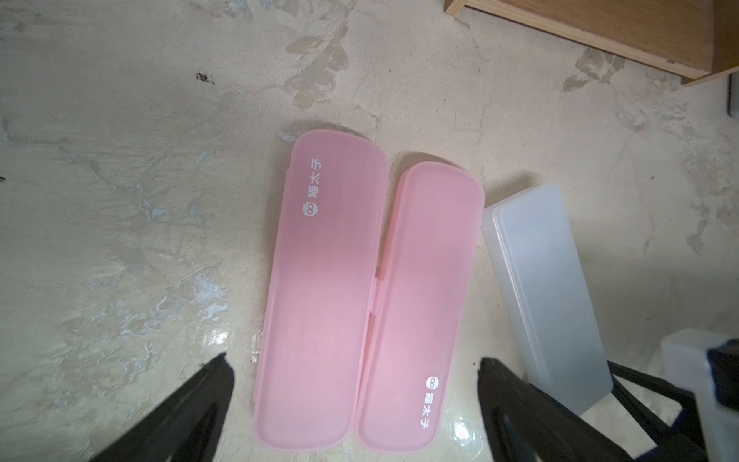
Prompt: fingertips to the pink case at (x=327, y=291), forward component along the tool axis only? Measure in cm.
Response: about 8.4 cm

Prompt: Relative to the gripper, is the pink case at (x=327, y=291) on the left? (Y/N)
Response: Y

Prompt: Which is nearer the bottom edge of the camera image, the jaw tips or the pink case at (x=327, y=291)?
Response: the jaw tips

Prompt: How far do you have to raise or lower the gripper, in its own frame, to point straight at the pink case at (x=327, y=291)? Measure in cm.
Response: down: 3.6 cm

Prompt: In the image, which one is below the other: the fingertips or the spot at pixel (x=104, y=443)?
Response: the spot at pixel (x=104, y=443)

